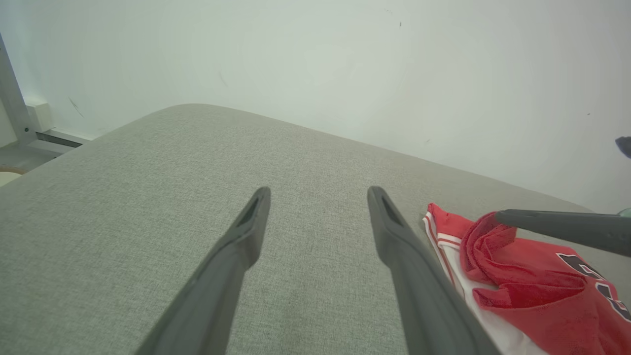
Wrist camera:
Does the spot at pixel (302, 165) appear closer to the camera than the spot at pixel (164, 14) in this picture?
Yep.

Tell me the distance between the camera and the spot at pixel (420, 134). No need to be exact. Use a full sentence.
The depth of the spot at pixel (420, 134) is 66 cm.

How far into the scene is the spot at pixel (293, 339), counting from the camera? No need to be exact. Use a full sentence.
Looking through the camera, the spot at pixel (293, 339) is about 17 cm away.

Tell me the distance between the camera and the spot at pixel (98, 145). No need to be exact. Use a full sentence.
The spot at pixel (98, 145) has a depth from the camera of 31 cm.

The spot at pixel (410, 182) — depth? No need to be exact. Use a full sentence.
From where the picture was taken, the spot at pixel (410, 182) is about 37 cm away.

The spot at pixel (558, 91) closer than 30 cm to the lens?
Nope.

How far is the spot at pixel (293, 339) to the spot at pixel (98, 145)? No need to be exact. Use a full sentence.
The spot at pixel (98, 145) lies at a distance from the spot at pixel (293, 339) of about 35 cm.

